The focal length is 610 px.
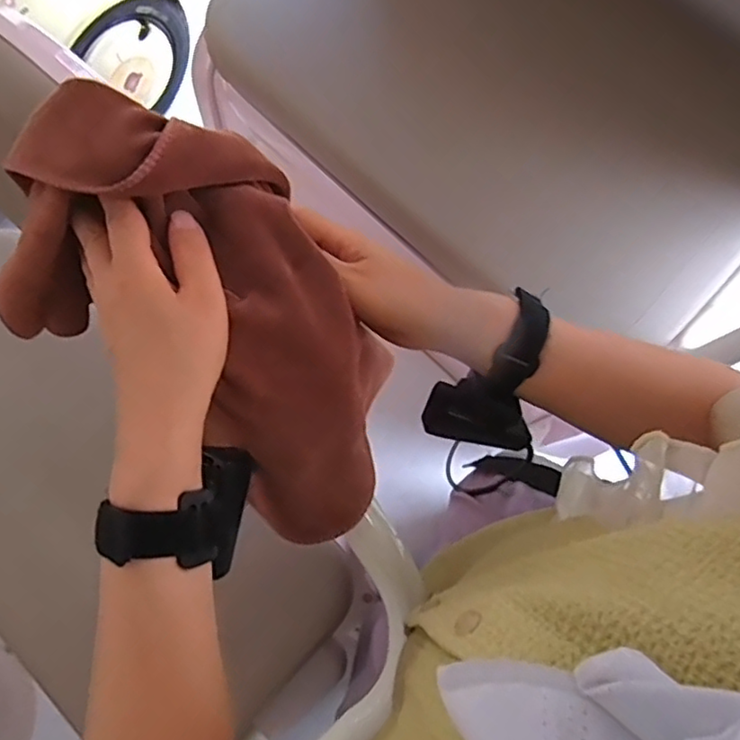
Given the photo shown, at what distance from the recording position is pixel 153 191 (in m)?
0.316

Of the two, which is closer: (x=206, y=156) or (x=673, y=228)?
(x=206, y=156)

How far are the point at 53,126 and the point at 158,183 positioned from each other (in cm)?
5.9

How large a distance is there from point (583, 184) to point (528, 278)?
6.93 inches

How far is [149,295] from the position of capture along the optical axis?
0.968 ft

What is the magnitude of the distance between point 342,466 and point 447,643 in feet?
0.446

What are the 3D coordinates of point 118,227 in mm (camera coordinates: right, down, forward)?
(-131, -74, 308)

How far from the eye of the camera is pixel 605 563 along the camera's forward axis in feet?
0.849

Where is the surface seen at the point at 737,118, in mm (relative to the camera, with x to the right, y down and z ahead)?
(486, -335, 821)

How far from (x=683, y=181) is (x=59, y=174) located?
0.868m

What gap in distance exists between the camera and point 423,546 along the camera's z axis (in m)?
1.088

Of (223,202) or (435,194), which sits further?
(435,194)

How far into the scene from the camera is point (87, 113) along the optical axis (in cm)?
30.4

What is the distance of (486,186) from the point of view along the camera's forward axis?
1010 millimetres

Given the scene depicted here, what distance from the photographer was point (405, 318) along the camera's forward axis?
0.380 metres

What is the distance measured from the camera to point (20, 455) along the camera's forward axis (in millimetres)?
764

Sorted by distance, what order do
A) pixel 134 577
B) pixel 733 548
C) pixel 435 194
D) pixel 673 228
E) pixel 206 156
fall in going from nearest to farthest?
1. pixel 733 548
2. pixel 134 577
3. pixel 206 156
4. pixel 673 228
5. pixel 435 194

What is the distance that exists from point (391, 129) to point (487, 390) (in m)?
0.759

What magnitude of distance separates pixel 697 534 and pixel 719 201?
788mm

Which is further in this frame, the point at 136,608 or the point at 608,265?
the point at 608,265

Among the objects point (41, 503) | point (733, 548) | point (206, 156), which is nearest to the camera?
point (733, 548)

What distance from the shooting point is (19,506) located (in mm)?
741

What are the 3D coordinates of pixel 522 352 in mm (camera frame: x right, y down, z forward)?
(95, -11, 386)
